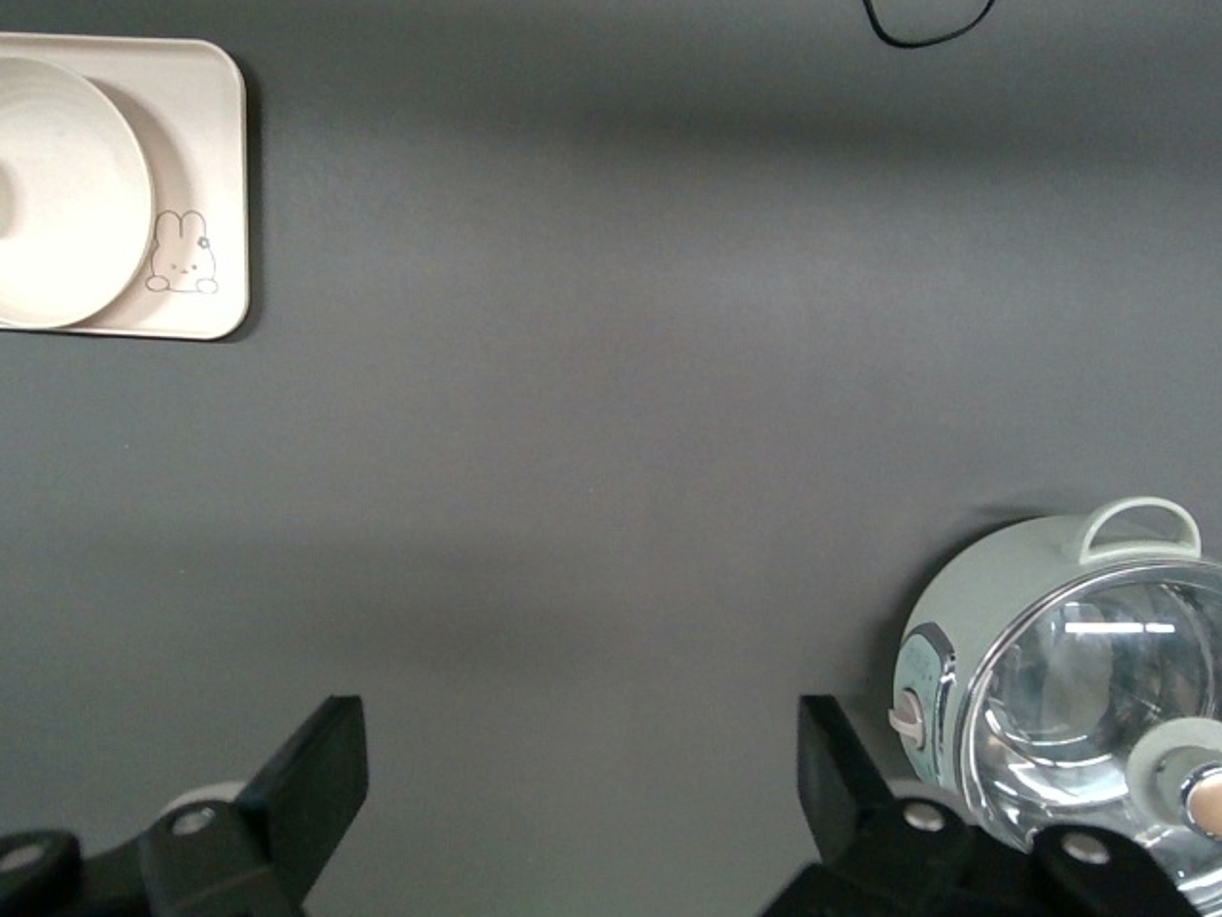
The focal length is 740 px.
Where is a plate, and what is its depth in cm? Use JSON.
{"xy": [73, 167], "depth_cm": 57.4}
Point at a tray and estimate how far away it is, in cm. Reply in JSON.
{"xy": [176, 86], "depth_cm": 56.1}
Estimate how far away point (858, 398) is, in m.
0.562
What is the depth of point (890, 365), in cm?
55.7
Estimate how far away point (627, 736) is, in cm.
61.2
